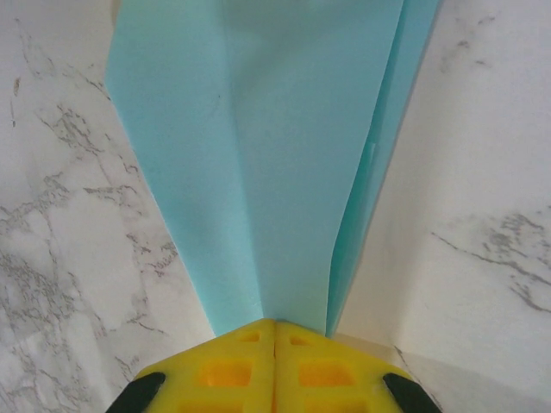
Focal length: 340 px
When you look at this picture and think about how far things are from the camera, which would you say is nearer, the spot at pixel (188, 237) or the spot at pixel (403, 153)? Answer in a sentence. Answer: Comparing the spot at pixel (188, 237) with the spot at pixel (403, 153), the nearer to the camera is the spot at pixel (403, 153).
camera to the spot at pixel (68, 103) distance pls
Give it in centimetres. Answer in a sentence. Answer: The z-distance from the camera to the spot at pixel (68, 103) is 13.1 cm.
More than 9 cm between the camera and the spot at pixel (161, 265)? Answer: yes
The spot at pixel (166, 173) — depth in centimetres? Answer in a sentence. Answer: The camera is separated from the spot at pixel (166, 173) by 10.9 cm.
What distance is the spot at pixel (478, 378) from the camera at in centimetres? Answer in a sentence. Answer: The camera is separated from the spot at pixel (478, 378) by 7.2 cm.
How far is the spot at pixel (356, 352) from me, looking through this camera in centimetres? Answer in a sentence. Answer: The spot at pixel (356, 352) has a depth from the camera of 7.2 cm.
